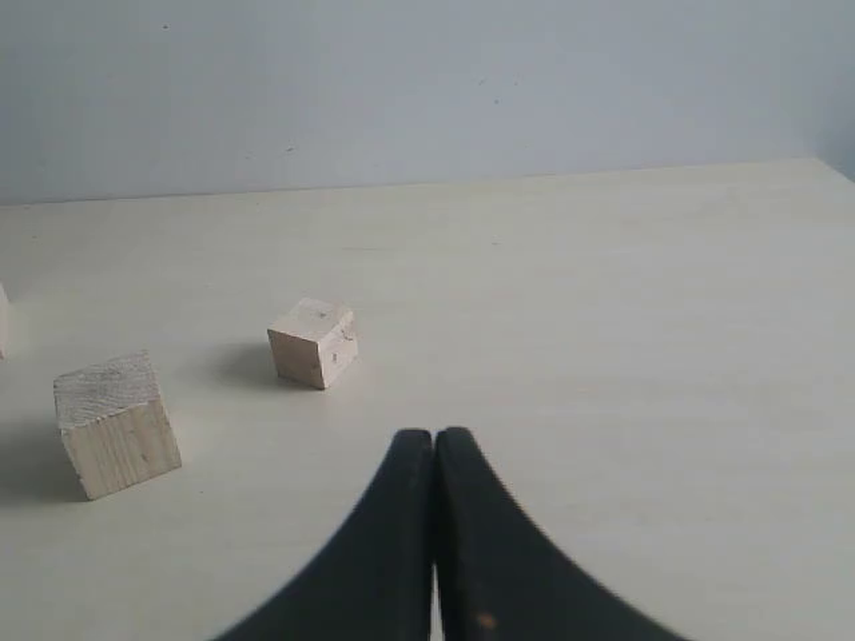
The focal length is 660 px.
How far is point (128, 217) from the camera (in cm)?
66.0
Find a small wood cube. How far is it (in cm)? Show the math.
Pixel: (314, 342)
Opposite edges: (312, 299), (312, 387)
Apparent size = 387 − 299 = 88 px
Actual size ≈ 5.7 cm
Distance from the camera = focal length × actual size / apparent size = 660 × 5.7 / 88 = 42.8 cm
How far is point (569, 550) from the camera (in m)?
0.317
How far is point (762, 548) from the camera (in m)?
0.315
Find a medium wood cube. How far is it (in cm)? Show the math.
Pixel: (115, 422)
Opposite edges: (94, 365), (133, 485)
Apparent size = √((133 − 94)² + (485 − 365)²) = 126 px
Actual size ≈ 6.9 cm
Distance from the camera = focal length × actual size / apparent size = 660 × 6.9 / 126 = 36.1 cm
